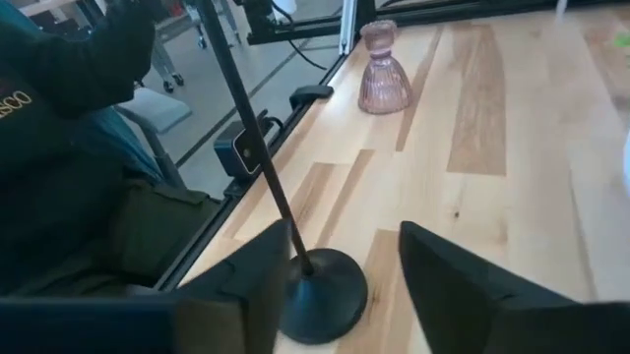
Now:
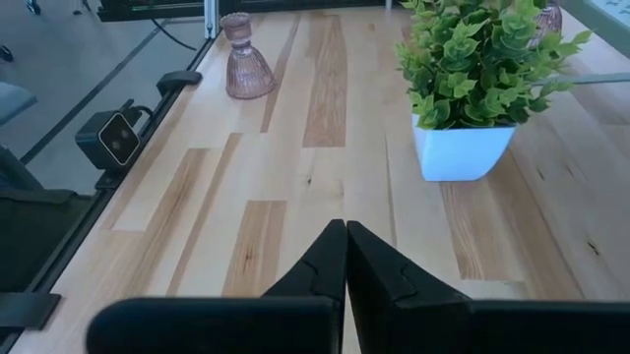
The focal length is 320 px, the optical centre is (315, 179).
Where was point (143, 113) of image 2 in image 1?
[274, 124]
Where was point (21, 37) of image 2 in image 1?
[190, 67]
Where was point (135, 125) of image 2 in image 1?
[266, 135]
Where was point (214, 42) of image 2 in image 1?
[347, 58]
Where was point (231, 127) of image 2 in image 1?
[362, 143]
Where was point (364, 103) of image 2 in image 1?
[531, 123]
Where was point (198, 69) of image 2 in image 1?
[330, 83]
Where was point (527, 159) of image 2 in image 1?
out of view
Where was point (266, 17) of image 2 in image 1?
[403, 30]
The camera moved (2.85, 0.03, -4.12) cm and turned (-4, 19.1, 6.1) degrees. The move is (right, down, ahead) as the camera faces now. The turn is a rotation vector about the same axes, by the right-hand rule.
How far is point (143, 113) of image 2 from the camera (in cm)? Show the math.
Same point in image 1: (274, 124)
Lens distortion: small
Without the rotation = (274, 124) rotated by (4, -19.1, -6.1) degrees = (147, 104)
Disparity in y = 104 − 113 = -9 px, too small to triangulate
Estimated depth ≈ 38.0 cm
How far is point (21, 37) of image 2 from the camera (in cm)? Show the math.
Same point in image 1: (190, 67)
Lens distortion: small
Without the rotation = (190, 67) rotated by (4, -19.1, -6.1) degrees = (18, 35)
Disparity in x = 18 − 21 = -3 px, too small to triangulate
Estimated depth ≈ 279.7 cm
